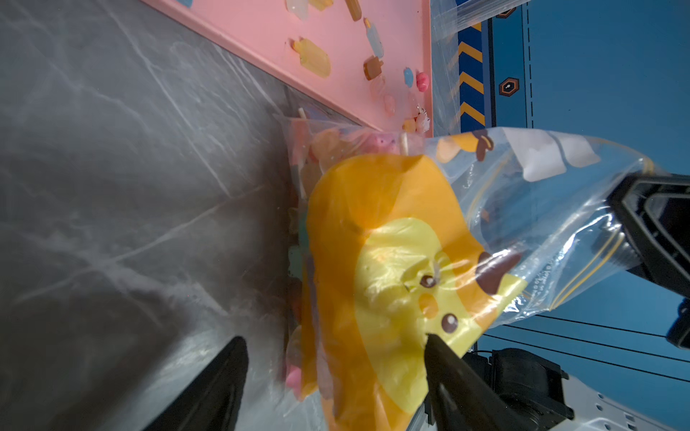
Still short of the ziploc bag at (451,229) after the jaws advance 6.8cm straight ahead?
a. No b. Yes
a
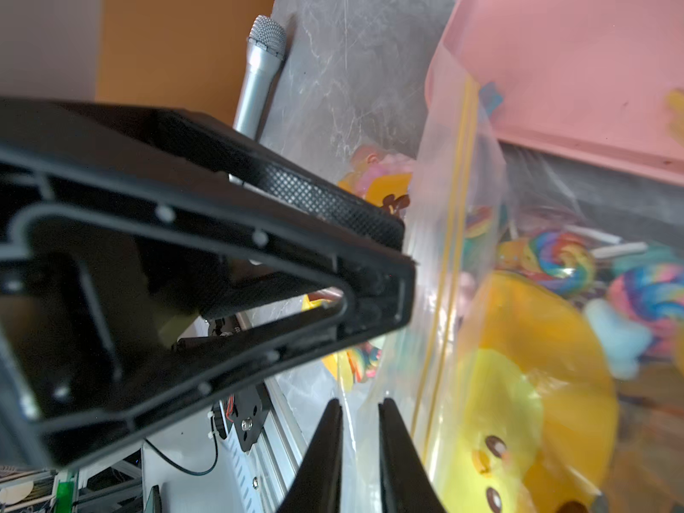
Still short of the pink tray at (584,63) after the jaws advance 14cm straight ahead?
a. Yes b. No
b
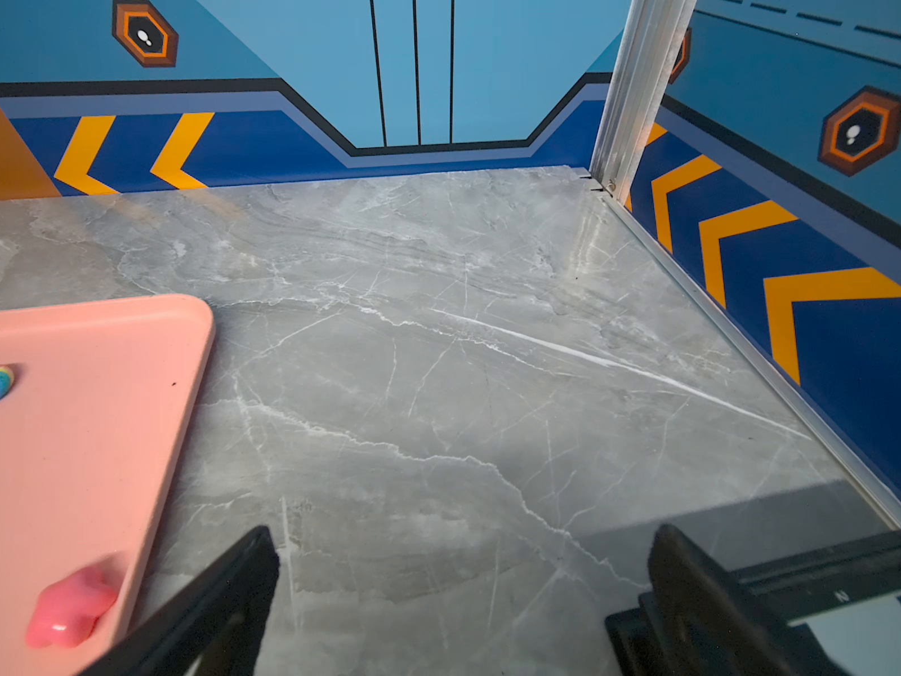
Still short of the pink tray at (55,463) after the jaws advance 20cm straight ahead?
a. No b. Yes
a
